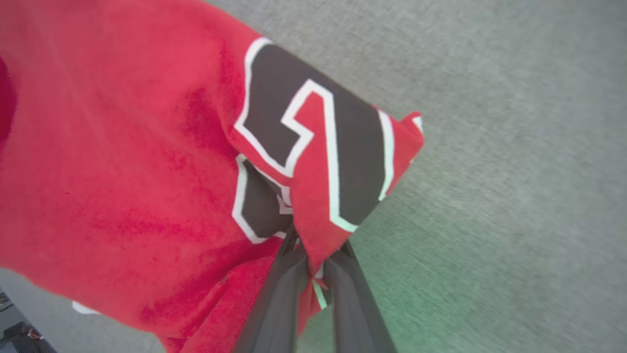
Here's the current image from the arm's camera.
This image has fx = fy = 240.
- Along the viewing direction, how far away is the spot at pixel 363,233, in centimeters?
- Estimated at 10.7cm.
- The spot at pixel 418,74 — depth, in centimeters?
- About 10.9cm from the camera.
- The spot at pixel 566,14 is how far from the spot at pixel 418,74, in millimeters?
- Close to 81mm.
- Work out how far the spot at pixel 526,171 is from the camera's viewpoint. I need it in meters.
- Somewhere near 0.102m.
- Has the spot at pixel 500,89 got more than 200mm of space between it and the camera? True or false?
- false
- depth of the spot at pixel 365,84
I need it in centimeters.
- About 11.0cm.
